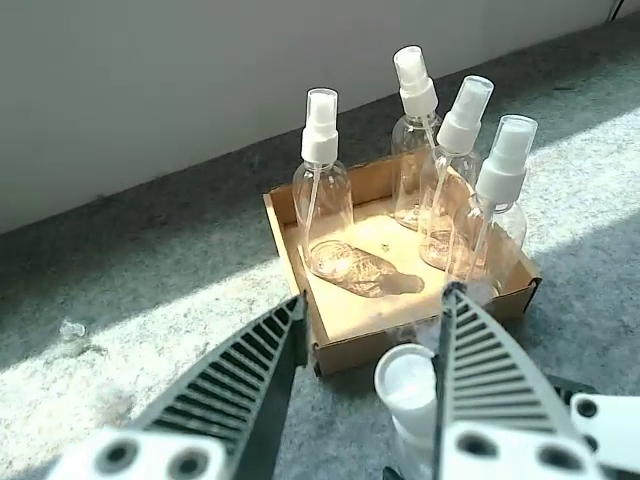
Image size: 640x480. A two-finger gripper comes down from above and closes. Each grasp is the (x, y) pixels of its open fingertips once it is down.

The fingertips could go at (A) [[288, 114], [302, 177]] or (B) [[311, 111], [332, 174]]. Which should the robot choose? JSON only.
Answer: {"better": "B", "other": "slips"}

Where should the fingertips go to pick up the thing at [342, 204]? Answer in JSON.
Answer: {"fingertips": [[293, 159], [360, 128]]}

